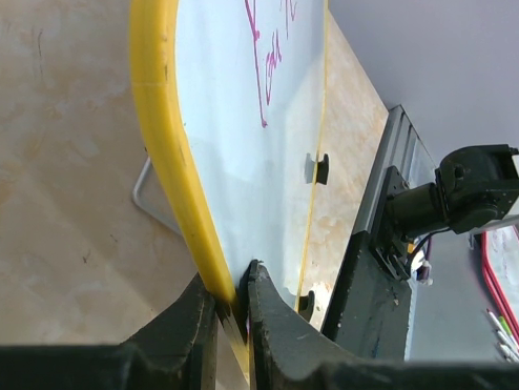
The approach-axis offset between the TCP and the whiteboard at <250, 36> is 3.6 cm.
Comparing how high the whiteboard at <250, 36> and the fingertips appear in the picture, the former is higher.
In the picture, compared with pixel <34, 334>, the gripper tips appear higher.
